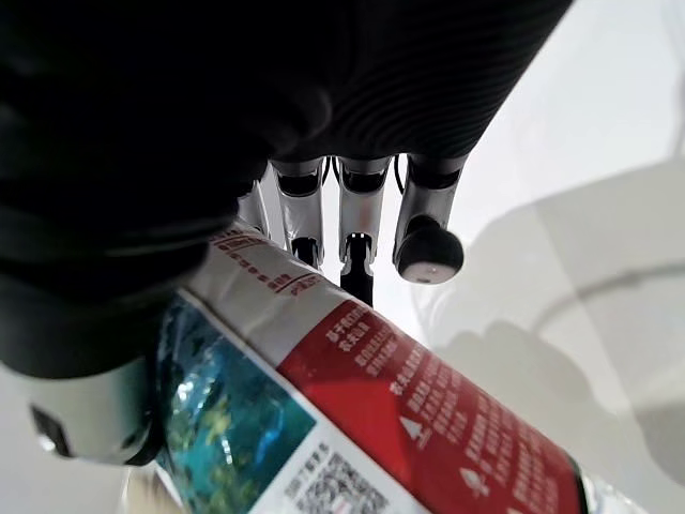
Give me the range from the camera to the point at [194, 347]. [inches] 2.8
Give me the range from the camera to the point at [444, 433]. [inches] 2.3
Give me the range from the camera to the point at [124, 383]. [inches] 2.5
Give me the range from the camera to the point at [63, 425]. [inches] 2.5
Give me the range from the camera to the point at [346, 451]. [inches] 2.2
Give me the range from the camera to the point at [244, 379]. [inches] 2.5
